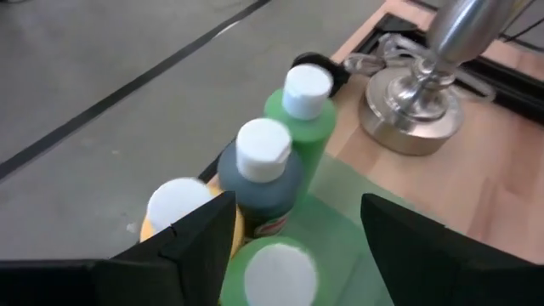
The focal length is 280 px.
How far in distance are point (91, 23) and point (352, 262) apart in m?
2.25

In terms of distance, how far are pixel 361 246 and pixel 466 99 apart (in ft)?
0.98

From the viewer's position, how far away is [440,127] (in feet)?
1.08

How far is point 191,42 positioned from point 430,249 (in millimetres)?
1965

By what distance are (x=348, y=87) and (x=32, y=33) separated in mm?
2182

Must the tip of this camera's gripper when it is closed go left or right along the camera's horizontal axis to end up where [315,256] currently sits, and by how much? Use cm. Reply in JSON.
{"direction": "right", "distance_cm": 3.0}

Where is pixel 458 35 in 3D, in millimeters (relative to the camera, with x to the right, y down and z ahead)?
(175, -114, 258)

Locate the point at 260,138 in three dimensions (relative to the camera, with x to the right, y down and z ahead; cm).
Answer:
(-0.7, -0.8, 13.5)

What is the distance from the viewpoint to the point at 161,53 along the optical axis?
1.71 metres

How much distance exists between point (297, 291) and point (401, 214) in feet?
0.15

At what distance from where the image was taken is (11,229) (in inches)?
41.33

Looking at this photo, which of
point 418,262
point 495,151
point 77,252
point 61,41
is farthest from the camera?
point 61,41

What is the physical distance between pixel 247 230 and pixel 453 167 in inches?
11.53

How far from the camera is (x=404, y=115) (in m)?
0.33

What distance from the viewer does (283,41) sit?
187.6 centimetres

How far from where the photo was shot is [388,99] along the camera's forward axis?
344mm

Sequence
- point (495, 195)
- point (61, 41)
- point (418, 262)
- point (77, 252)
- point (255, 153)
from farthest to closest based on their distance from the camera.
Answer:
point (61, 41) → point (77, 252) → point (495, 195) → point (255, 153) → point (418, 262)

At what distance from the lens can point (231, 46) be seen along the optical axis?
180.1cm

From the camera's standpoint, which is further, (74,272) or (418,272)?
(418,272)

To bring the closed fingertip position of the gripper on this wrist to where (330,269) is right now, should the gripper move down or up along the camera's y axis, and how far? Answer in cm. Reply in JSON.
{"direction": "down", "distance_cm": 9.0}

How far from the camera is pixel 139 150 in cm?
129.3

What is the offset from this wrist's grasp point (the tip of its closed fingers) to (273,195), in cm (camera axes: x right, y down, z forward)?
(-1.1, 0.2, 3.9)

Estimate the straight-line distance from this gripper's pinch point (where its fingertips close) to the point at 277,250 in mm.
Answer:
20

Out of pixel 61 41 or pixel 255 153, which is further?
pixel 61 41

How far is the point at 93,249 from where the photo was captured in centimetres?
103.3

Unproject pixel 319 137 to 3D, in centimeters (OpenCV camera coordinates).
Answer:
(2.8, -1.2, 17.4)

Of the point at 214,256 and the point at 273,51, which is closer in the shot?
the point at 214,256
